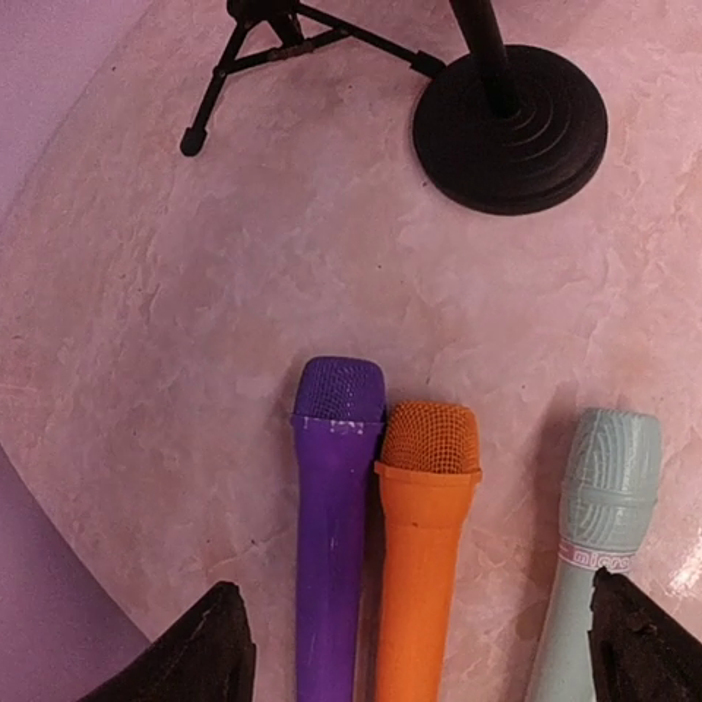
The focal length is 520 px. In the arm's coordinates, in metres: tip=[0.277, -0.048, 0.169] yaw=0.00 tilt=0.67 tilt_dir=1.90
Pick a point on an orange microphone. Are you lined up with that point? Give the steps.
Orange microphone: pixel (427, 468)
Going straight down, the gripper lands at: (499, 506)
Gap right in the picture ≈ -0.026 m
Gap up in the picture ≈ 0.023 m
Picture right, in the arm's axes = (cos(yaw), sin(yaw)) = (cos(0.00), sin(0.00)) = (1.000, 0.000)
Picture up, in the arm's axes = (-sin(yaw), cos(yaw)) = (0.000, 1.000)
Move = gap right × picture right + gap up × picture up = -0.026 × (1.000, 0.000) + 0.023 × (0.000, 1.000) = (-0.026, 0.023) m
New position = tip + move = (0.277, -0.048) + (-0.026, 0.023) = (0.251, -0.025) m
Distance to move = √((-0.026)² + 0.023²) = 0.035 m
Lined up (within 0.02 m)? 0.035 ≥ 0.02, so no
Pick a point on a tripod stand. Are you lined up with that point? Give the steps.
Tripod stand: pixel (300, 44)
Going straight down, the gripper lands at: (499, 506)
Gap right in the picture ≈ -0.113 m
Gap up in the picture ≈ 0.296 m
Picture right, in the arm's axes = (cos(yaw), sin(yaw)) = (cos(0.00), sin(0.00)) = (1.000, 0.000)
Picture up, in the arm's axes = (-sin(yaw), cos(yaw)) = (0.000, 1.000)
Move = gap right × picture right + gap up × picture up = -0.113 × (1.000, 0.000) + 0.296 × (0.000, 1.000) = (-0.113, 0.296) m
New position = tip + move = (0.277, -0.048) + (-0.113, 0.296) = (0.164, 0.248) m
Distance to move = √((-0.113)² + 0.296²) = 0.317 m
Lined up (within 0.02 m)? 0.317 ≥ 0.02, so no
